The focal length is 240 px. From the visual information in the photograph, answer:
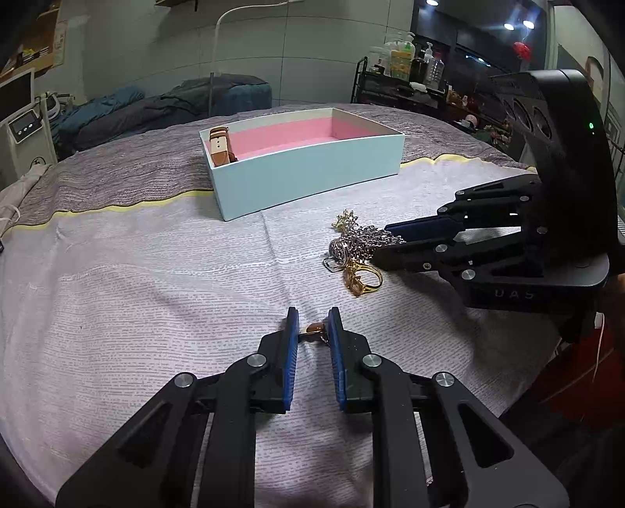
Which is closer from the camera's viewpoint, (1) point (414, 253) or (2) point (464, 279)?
(2) point (464, 279)

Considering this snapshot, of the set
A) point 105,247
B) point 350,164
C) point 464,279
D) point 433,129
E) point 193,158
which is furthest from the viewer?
point 433,129

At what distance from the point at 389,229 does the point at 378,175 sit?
0.331 feet

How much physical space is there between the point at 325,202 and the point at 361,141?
0.224ft

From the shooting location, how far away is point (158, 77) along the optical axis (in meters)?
1.21

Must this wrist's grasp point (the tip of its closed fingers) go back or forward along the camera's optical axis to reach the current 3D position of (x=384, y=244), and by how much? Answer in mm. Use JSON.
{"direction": "forward", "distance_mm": 28}

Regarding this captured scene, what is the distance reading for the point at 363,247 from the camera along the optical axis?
15.7 centimetres

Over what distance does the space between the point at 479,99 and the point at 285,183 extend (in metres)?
4.95

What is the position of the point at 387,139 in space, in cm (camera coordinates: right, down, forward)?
(7.6, -11.4, 21.4)

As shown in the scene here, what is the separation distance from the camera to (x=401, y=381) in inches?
2.59

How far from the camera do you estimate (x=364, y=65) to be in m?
0.67

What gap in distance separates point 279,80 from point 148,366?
1.60 meters

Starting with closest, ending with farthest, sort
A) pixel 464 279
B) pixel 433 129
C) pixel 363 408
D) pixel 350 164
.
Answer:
pixel 363 408, pixel 464 279, pixel 350 164, pixel 433 129

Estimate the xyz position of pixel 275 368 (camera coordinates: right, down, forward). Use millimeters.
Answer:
(-13, 41, 78)

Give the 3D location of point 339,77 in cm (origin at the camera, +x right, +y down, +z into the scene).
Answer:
(16.6, -105.1, 116.5)

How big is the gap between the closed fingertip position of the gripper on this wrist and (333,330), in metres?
0.03

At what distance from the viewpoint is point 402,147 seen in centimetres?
23.1

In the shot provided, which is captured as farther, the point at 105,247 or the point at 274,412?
the point at 105,247

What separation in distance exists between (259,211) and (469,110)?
4846 millimetres

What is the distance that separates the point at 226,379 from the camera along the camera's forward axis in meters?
0.07

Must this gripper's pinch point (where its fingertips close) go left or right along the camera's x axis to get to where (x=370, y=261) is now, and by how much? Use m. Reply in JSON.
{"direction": "right", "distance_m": 0.039}

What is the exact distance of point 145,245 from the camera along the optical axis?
0.509ft

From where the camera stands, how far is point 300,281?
0.476 ft

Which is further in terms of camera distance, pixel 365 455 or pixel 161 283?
pixel 161 283

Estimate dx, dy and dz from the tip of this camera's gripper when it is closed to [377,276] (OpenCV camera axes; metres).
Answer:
(0.042, -0.020, 0.017)

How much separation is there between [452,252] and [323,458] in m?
0.12

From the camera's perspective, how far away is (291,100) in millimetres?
1307
